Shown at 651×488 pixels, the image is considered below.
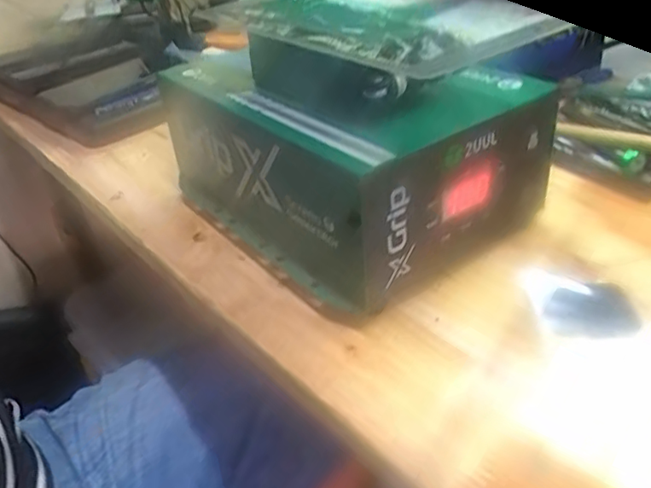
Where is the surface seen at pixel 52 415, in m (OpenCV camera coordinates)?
(-0.221, 0.138, 0.469)

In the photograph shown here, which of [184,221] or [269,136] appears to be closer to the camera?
[269,136]

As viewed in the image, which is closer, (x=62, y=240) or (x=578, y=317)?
(x=578, y=317)

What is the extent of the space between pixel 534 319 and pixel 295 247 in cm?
13.8

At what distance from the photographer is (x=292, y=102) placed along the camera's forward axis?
0.309m

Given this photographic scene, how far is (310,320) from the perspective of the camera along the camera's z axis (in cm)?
31.8

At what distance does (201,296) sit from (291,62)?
154 mm

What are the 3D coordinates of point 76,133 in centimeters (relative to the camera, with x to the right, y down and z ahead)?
(-23.4, -10.4, 54.4)

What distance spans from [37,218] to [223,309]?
797mm

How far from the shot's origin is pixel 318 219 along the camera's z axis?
0.988ft

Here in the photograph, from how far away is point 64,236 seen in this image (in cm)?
102.8

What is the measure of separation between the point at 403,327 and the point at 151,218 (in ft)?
0.689

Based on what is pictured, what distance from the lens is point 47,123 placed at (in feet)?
1.862

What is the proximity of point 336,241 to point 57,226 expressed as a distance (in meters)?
0.857

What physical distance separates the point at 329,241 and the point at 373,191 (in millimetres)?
43

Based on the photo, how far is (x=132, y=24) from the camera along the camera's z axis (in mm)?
753

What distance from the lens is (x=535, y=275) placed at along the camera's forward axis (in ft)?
1.054

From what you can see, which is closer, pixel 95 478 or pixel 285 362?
pixel 285 362

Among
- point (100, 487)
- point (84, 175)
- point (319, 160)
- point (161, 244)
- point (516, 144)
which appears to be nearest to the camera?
point (319, 160)

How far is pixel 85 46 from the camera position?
30.82 inches

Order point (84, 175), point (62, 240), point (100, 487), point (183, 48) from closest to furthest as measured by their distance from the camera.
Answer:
point (100, 487) → point (84, 175) → point (183, 48) → point (62, 240)

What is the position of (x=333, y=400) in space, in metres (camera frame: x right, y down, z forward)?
(0.004, 0.074, 0.273)

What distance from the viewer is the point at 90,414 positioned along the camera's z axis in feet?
1.520
